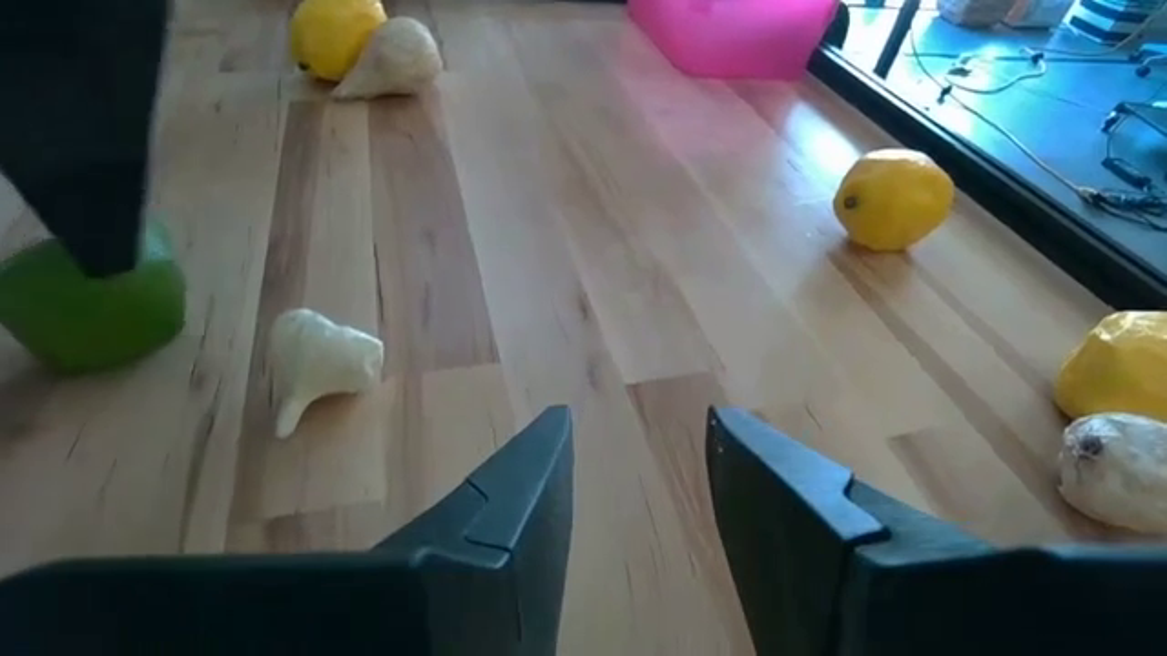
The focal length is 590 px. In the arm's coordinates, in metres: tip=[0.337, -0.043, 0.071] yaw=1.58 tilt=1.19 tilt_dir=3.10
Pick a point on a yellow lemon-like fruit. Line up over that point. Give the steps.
Yellow lemon-like fruit: pixel (898, 190)
Going straight down, the gripper lands at: (596, 613)
Offset right in the picture ≈ 0.142 m
Offset up in the picture ≈ 0.191 m
Picture right, in the arm's axes = (cos(yaw), sin(yaw)) = (cos(1.58), sin(1.58)) = (-0.009, 1.000)
Picture up, in the arm's axes = (-sin(yaw), cos(yaw)) = (-1.000, -0.009)
Move = offset right × picture right + offset up × picture up = 0.142 × (-0.009, 1.000) + 0.191 × (-1.000, -0.009) = (-0.192, 0.140) m
New position = tip + move = (0.337, -0.043) + (-0.192, 0.140) = (0.145, 0.097) m
Length of the move = √((-0.192)² + 0.140²) = 0.238 m
Already lined up (within 0.02 m)? 0.238 ≥ 0.02, so no
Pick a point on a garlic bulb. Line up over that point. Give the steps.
Garlic bulb: pixel (325, 358)
Going straight down, the gripper lands at: (596, 613)
Offset right in the picture ≈ -0.090 m
Offset up in the picture ≈ 0.064 m
Picture right, in the arm's axes = (cos(yaw), sin(yaw)) = (cos(1.58), sin(1.58)) = (-0.009, 1.000)
Picture up, in the arm's axes = (-sin(yaw), cos(yaw)) = (-1.000, -0.009)
Move = offset right × picture right + offset up × picture up = -0.090 × (-0.009, 1.000) + 0.064 × (-1.000, -0.009) = (-0.063, -0.091) m
New position = tip + move = (0.337, -0.043) + (-0.063, -0.091) = (0.274, -0.134) m
Length of the move = √((-0.063)² + (-0.091)²) = 0.111 m
Already lined up (within 0.02 m)? 0.111 ≥ 0.02, so no
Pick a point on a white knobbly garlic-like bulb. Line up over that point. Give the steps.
White knobbly garlic-like bulb: pixel (1113, 461)
Going straight down, the gripper lands at: (596, 613)
Offset right in the picture ≈ 0.167 m
Offset up in the picture ≈ 0.045 m
Picture right, in the arm's axes = (cos(yaw), sin(yaw)) = (cos(1.58), sin(1.58)) = (-0.009, 1.000)
Picture up, in the arm's axes = (-sin(yaw), cos(yaw)) = (-1.000, -0.009)
Move = offset right × picture right + offset up × picture up = 0.167 × (-0.009, 1.000) + 0.045 × (-1.000, -0.009) = (-0.047, 0.167) m
New position = tip + move = (0.337, -0.043) + (-0.047, 0.167) = (0.290, 0.124) m
Length of the move = √((-0.047)² + 0.167²) = 0.173 m
Already lined up (within 0.02 m)? 0.173 ≥ 0.02, so no
